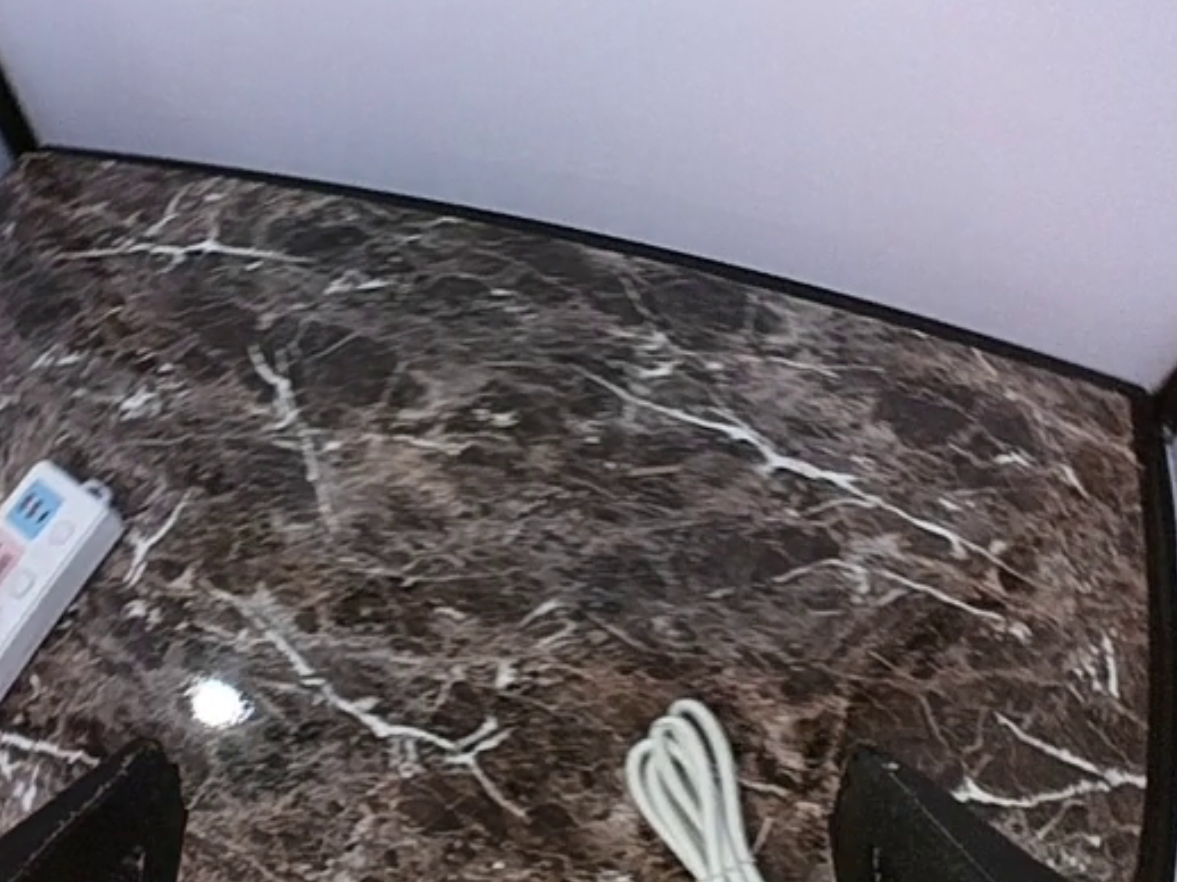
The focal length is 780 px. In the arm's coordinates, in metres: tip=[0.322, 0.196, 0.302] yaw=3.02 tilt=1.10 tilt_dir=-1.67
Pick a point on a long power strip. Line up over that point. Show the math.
Long power strip: at (37, 553)
Where the gripper would land: (541, 880)
Error right in the image ≈ -0.302 m
Error up in the image ≈ 0.162 m
Image right, in the arm's axes = (cos(yaw), sin(yaw)) = (cos(3.02), sin(3.02)) = (-0.993, 0.121)
Image up, in the arm's axes = (-sin(yaw), cos(yaw)) = (-0.121, -0.993)
Move = error right × image right + error up × image up = -0.302 × (-0.993, 0.121) + 0.162 × (-0.121, -0.993) = (0.280, -0.197) m
New position = tip + move = (0.322, 0.196) + (0.280, -0.197) = (0.602, -0.001) m
Length of the move = √(0.280² + (-0.197)²) = 0.342 m
Already lined up (within 0.02 m)? 0.342 ≥ 0.02, so no
